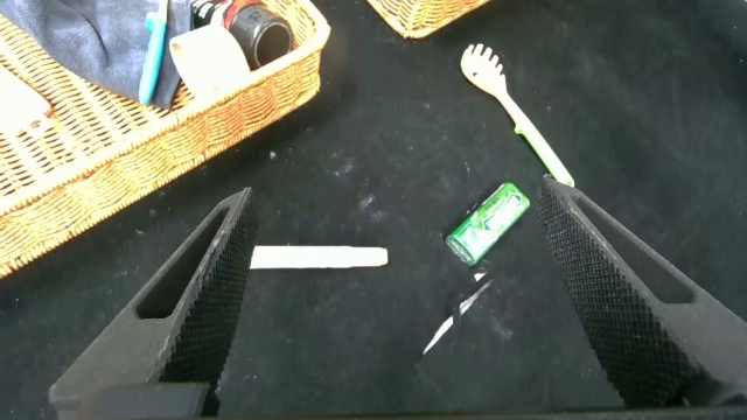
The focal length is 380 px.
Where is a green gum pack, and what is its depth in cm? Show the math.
Pixel: (488, 221)
Opposite edges: (476, 210), (501, 236)
Span in pixels = √((501 − 476)² + (236 − 210)²) = 36 px
Physical span ≈ 3.0 cm
Depth = focal length × physical span / span in pixels = 380 × 3.0 / 36 = 31.7 cm
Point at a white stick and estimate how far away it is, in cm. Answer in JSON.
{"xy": [318, 258], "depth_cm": 28.6}
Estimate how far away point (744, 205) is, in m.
0.41
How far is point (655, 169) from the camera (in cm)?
40.1
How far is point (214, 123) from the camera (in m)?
0.28
